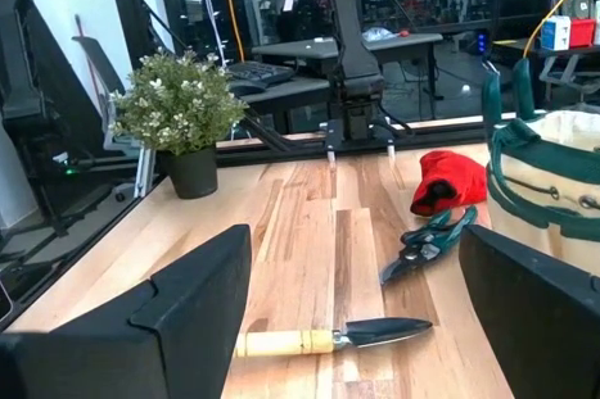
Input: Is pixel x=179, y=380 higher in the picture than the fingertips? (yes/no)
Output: no
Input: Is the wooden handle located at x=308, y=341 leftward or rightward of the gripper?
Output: left
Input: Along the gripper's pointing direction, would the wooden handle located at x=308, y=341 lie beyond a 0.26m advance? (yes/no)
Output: no
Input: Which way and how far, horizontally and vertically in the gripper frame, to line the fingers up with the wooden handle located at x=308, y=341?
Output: 0.023m to the left, 0.185m down
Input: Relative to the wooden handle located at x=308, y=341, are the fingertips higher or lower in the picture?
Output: higher
